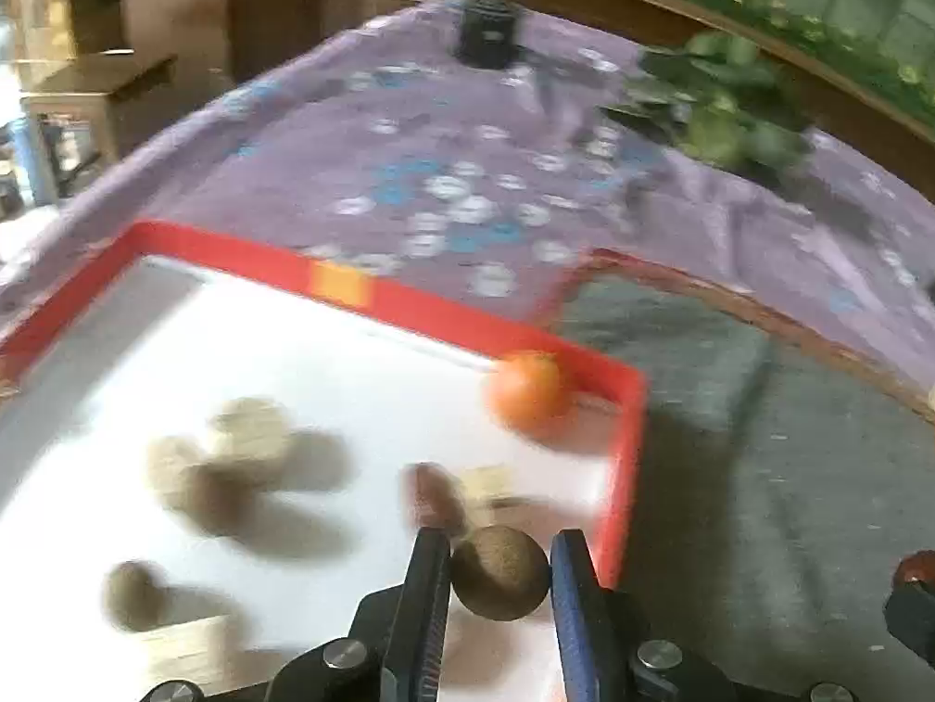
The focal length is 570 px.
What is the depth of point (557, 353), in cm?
23.0
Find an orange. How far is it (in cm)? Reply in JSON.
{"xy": [524, 383], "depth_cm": 20.9}
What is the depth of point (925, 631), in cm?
12.4
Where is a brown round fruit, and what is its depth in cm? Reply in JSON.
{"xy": [499, 571], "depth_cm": 11.7}
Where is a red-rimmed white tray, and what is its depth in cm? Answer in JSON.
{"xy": [624, 476], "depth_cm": 19.3}
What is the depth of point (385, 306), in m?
0.242
